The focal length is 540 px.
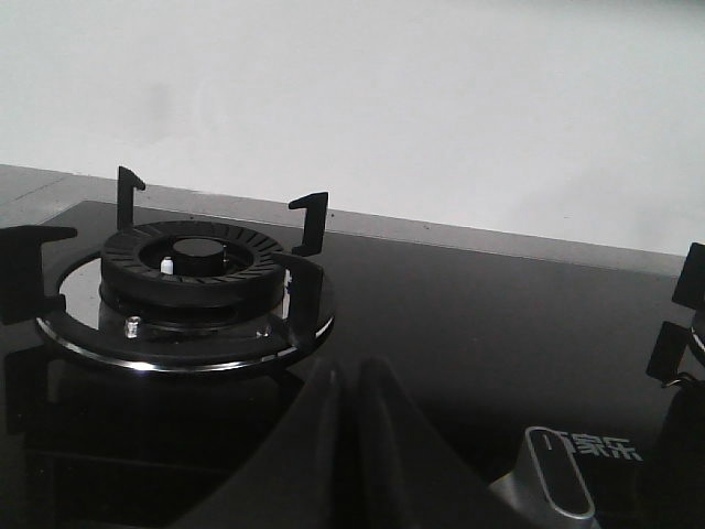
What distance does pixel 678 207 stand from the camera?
1.991ft

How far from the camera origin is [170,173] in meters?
0.584

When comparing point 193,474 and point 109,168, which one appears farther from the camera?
point 109,168

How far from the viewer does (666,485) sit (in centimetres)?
23.9

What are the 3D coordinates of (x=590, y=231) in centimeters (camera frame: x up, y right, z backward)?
(1.2, 26.7, -61.5)

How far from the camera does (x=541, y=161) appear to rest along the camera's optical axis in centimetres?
58.7

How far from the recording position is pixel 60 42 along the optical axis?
0.539m

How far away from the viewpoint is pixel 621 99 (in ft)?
1.862

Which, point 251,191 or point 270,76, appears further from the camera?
point 251,191

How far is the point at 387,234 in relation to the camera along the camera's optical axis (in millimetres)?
543

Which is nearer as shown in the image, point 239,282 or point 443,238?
point 239,282

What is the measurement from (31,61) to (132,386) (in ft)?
1.434

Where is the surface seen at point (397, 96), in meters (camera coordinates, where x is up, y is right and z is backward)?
(0.151, 0.045, -0.562)

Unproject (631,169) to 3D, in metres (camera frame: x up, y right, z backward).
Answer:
(0.079, 0.301, -0.591)

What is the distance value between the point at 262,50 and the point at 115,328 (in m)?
0.354

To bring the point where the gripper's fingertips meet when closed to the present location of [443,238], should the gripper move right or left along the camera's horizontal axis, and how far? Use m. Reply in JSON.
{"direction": "right", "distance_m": 0.093}

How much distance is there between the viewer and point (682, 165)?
591 mm

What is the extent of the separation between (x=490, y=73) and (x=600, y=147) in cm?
14.5

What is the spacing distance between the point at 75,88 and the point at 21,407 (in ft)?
1.366

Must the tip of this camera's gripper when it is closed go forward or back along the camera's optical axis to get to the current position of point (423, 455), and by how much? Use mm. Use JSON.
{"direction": "back", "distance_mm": 39}

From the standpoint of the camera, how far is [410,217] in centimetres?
60.4

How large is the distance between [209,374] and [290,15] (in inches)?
15.33

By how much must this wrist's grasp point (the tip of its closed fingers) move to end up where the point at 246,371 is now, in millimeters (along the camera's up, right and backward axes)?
(-33, -54, -162)

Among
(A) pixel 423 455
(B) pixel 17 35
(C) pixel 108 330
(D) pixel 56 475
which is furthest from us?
(B) pixel 17 35

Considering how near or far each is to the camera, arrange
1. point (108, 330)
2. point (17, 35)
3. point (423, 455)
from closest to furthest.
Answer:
point (423, 455), point (108, 330), point (17, 35)

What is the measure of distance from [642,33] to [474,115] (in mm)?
180

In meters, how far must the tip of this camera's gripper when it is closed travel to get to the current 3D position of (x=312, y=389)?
0.020
